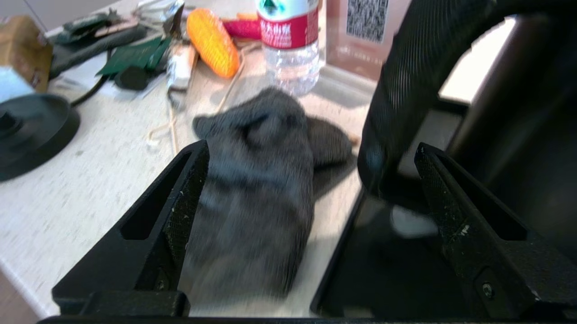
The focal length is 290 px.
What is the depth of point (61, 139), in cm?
31.8
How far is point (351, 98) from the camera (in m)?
0.332
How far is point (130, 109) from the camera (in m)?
0.357
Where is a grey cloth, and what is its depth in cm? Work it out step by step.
Position in the image: (281, 155)
Endpoints: (261, 295), (278, 90)
Span in pixels = sqrt((278 - 261)^2 + (295 - 90)^2) = 206 px
Real span: about 16.3 cm
Depth = focal length * real span / span in pixels = 290 * 16.3 / 206 = 22.9 cm
